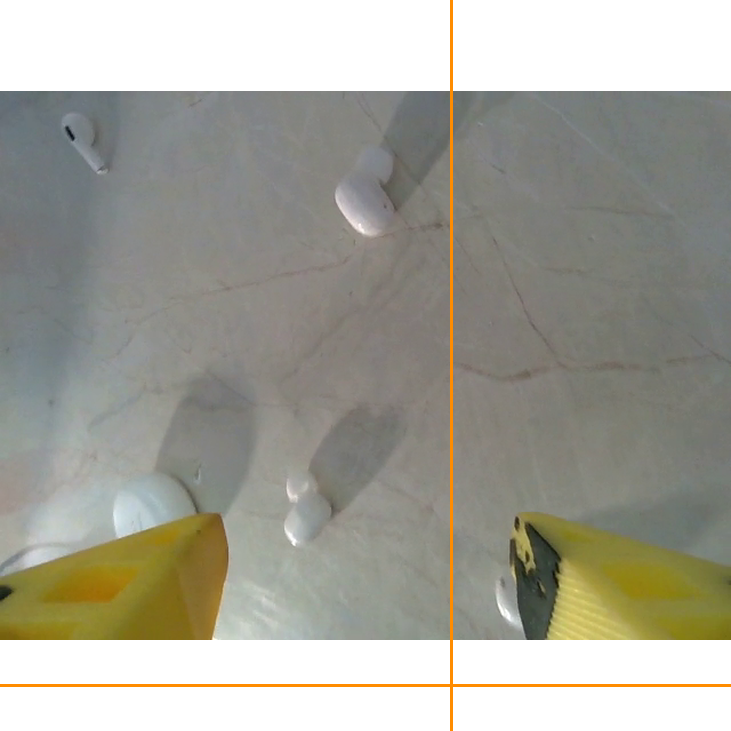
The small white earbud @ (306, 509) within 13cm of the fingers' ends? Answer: yes
